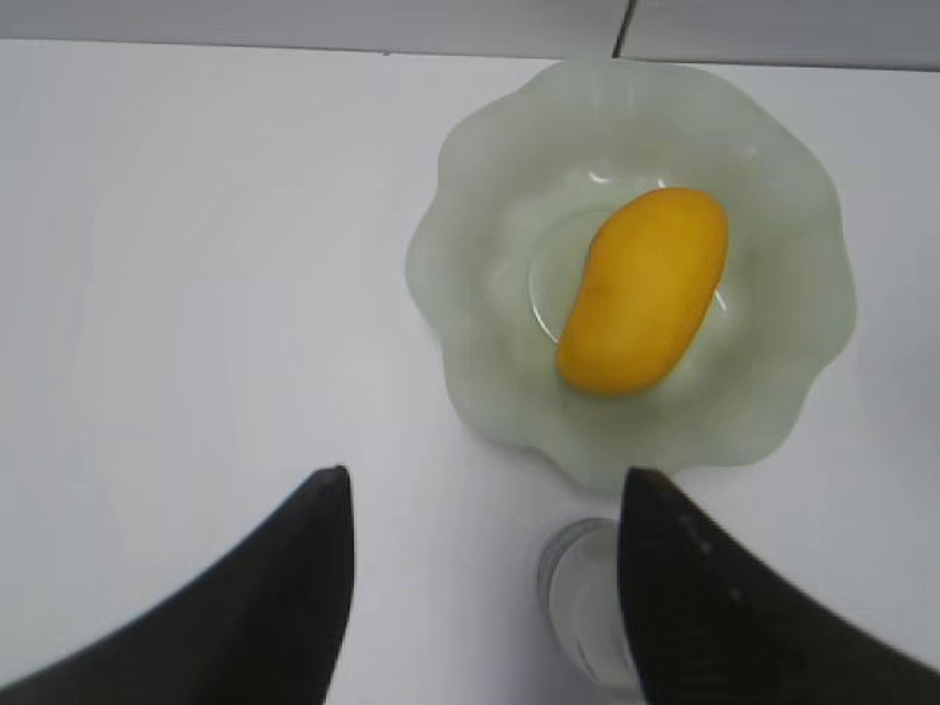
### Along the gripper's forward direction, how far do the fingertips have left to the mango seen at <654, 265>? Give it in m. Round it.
0.23

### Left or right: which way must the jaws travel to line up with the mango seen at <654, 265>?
right

